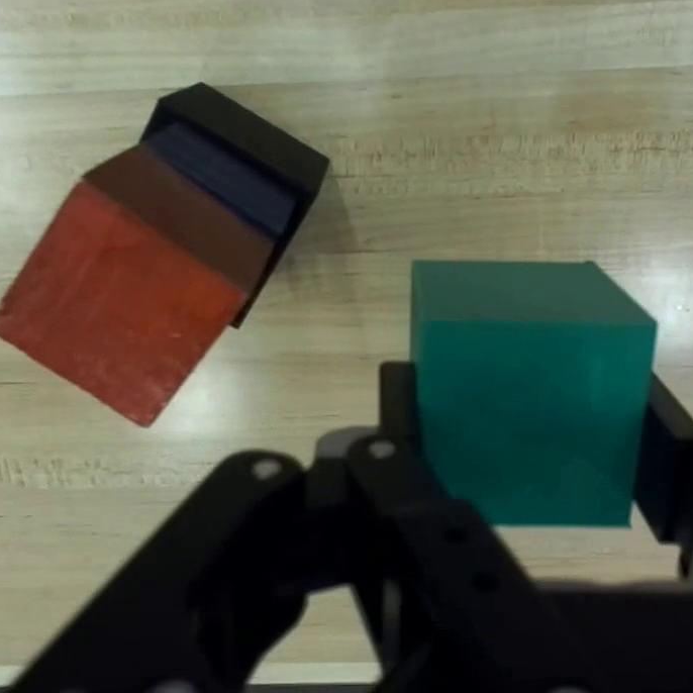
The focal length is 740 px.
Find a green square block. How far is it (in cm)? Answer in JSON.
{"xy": [533, 420], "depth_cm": 15.2}
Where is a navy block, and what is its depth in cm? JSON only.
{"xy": [226, 180], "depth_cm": 24.3}
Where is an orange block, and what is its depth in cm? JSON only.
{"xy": [121, 304], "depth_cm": 18.5}
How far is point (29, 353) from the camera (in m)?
0.191
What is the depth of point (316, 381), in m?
0.379
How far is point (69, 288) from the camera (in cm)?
18.4
